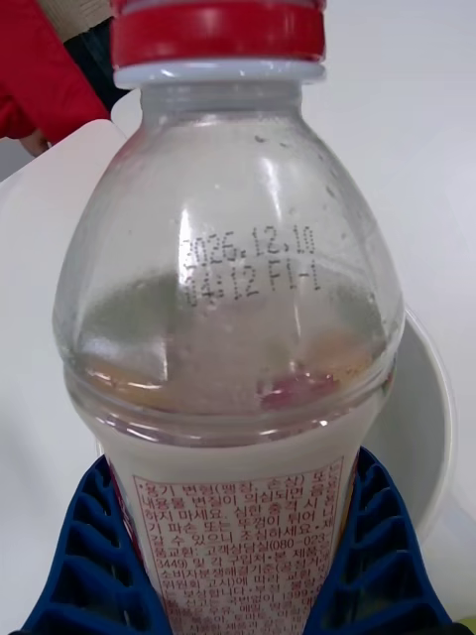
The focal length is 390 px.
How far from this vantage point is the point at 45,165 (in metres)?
0.640

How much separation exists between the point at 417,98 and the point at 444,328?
0.359m

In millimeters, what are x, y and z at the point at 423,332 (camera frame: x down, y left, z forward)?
(7, -112, 228)

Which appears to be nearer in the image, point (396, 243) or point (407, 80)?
point (396, 243)

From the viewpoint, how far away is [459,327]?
437 mm

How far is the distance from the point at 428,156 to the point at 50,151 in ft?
1.941

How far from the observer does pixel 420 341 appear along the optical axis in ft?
0.750

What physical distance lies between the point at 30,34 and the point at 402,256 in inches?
25.20

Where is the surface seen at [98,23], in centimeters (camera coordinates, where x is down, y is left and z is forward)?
(-51.2, 23.3, 66.4)

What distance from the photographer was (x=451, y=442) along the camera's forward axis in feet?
0.666

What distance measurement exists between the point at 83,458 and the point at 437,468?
0.385m

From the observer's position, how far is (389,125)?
557 millimetres

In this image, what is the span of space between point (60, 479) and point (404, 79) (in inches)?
28.61

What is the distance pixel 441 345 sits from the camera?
0.433 meters

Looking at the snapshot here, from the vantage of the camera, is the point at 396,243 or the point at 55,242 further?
the point at 55,242

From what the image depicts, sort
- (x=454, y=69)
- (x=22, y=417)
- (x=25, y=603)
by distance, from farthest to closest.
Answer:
(x=454, y=69), (x=22, y=417), (x=25, y=603)

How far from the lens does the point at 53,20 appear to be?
0.634 m

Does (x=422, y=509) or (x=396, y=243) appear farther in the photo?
(x=396, y=243)

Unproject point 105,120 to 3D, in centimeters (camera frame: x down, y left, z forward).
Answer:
(-34.4, 22.1, 66.5)

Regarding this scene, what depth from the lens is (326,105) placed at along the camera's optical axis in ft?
1.941

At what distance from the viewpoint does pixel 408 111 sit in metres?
0.559

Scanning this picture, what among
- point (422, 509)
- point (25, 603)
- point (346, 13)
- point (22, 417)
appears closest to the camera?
point (422, 509)
